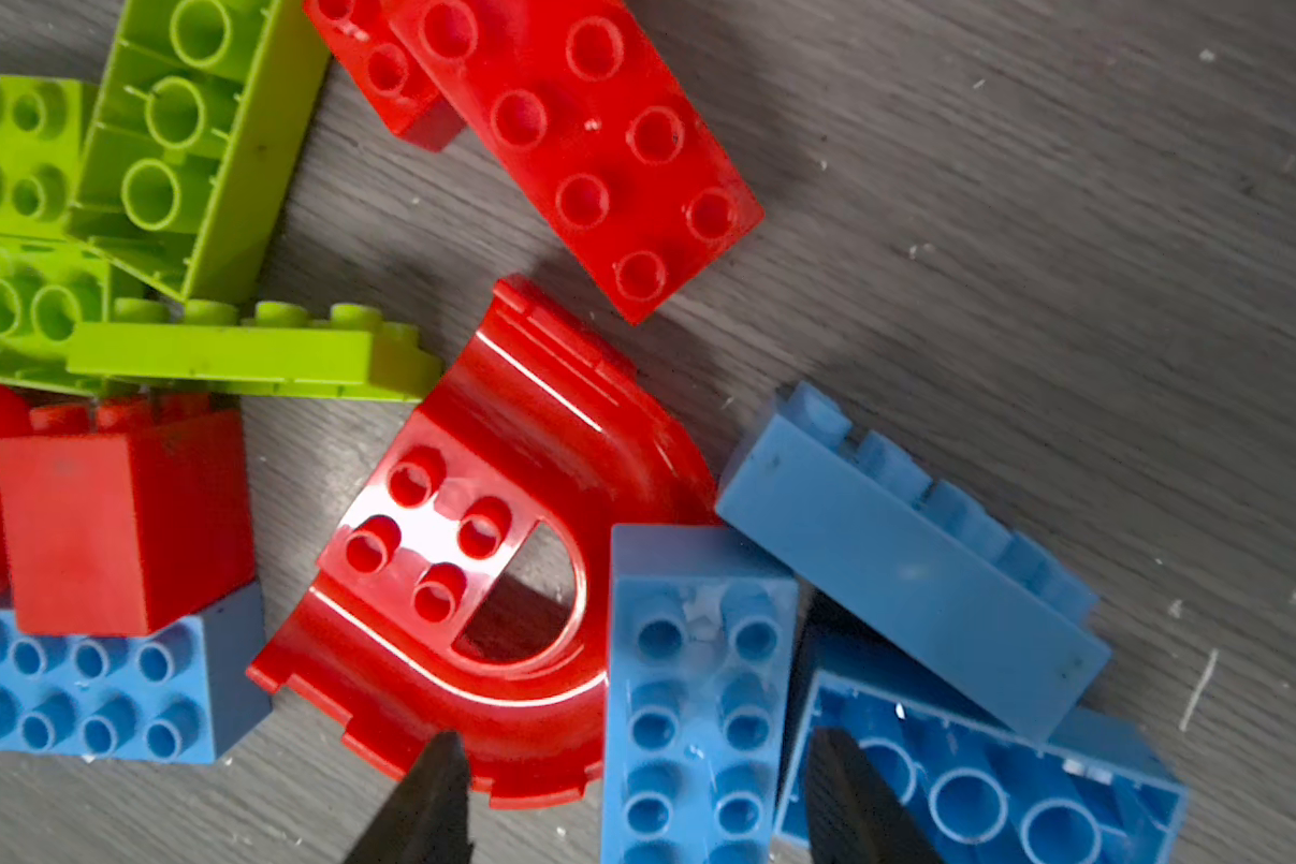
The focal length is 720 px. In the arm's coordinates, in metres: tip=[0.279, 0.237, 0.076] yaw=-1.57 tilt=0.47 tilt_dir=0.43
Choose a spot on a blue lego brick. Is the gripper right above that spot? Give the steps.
Blue lego brick: at (699, 596)
Where the gripper would land: (672, 668)
Gap right in the picture ≈ 0.004 m
Gap up in the picture ≈ 0.011 m
Picture right, in the arm's axes = (cos(yaw), sin(yaw)) = (cos(-1.57), sin(-1.57)) = (0.001, -1.000)
Picture up, in the arm's axes = (-sin(yaw), cos(yaw)) = (1.000, 0.001)
Move = gap right * picture right + gap up * picture up = 0.004 * (0.001, -1.000) + 0.011 * (1.000, 0.001) = (0.011, -0.004) m
Target = tip + move = (0.279, 0.237) + (0.011, -0.004) = (0.290, 0.233) m
Distance to move = sqrt(0.011^2 + (-0.004)^2) = 0.012 m
Lined up (within 0.02 m)? 0.012 < 0.02, so yes
